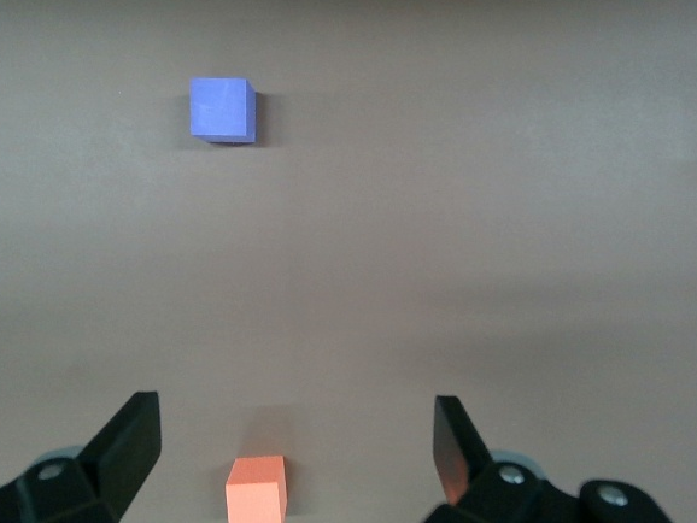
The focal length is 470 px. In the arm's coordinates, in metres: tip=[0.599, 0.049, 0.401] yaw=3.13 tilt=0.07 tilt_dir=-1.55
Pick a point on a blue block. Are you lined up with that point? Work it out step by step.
Blue block: pixel (223, 116)
Going straight down, the gripper lands at: (321, 269)
Error right in the image ≈ -0.098 m
Error up in the image ≈ 0.170 m
Image right, in the arm's axes = (cos(yaw), sin(yaw)) = (cos(3.13), sin(3.13)) = (-1.000, 0.012)
Image up, in the arm's axes = (-sin(yaw), cos(yaw)) = (-0.012, -1.000)
Move = error right × image right + error up × image up = -0.098 × (-1.000, 0.012) + 0.170 × (-0.012, -1.000) = (0.096, -0.171) m
Target = tip + move = (0.599, 0.049) + (0.096, -0.171) = (0.695, -0.122) m
Length of the move = √(0.096² + (-0.171)²) = 0.196 m
Lined up (within 0.02 m)? 0.196 ≥ 0.02, so no
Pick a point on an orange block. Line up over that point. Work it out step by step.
Orange block: pixel (255, 489)
Going straight down, the gripper lands at: (321, 269)
Error right in the image ≈ -0.077 m
Error up in the image ≈ -0.245 m
Image right, in the arm's axes = (cos(yaw), sin(yaw)) = (cos(3.13), sin(3.13)) = (-1.000, 0.012)
Image up, in the arm's axes = (-sin(yaw), cos(yaw)) = (-0.012, -1.000)
Move = error right × image right + error up × image up = -0.077 × (-1.000, 0.012) + (-0.245) × (-0.012, -1.000) = (0.080, 0.244) m
Target = tip + move = (0.599, 0.049) + (0.080, 0.244) = (0.679, 0.293) m
Length of the move = √(0.080² + 0.244²) = 0.257 m
Lined up before the move (within 0.02 m)? 0.257 ≥ 0.02, so no
